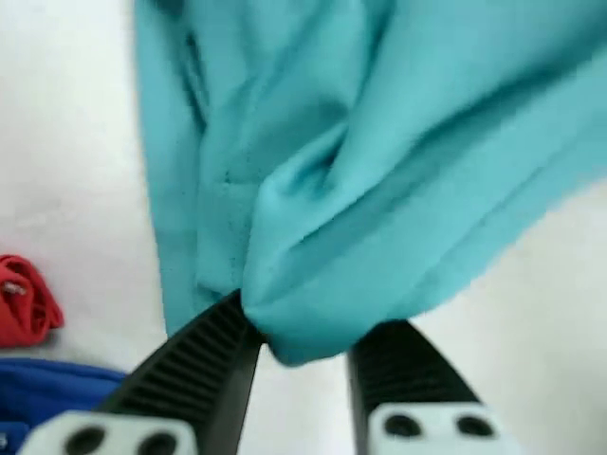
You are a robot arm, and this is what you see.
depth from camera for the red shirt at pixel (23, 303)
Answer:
The depth of the red shirt at pixel (23, 303) is 14.1 centimetres.
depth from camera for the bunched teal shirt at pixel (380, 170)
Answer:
The depth of the bunched teal shirt at pixel (380, 170) is 12.0 centimetres.
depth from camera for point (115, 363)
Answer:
The depth of point (115, 363) is 17.1 centimetres.
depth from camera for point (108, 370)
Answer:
The depth of point (108, 370) is 16.6 centimetres.
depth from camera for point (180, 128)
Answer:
The depth of point (180, 128) is 14.1 centimetres.
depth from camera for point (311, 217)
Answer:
The depth of point (311, 217) is 11.8 centimetres.
